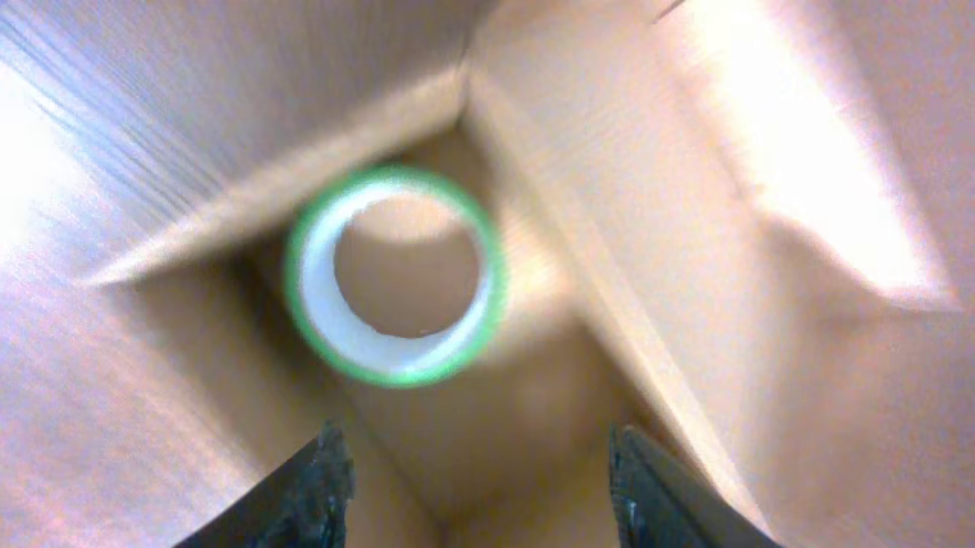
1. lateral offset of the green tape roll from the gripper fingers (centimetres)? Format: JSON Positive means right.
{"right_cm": -4.4}
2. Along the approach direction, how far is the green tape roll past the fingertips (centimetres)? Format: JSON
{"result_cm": 11.4}
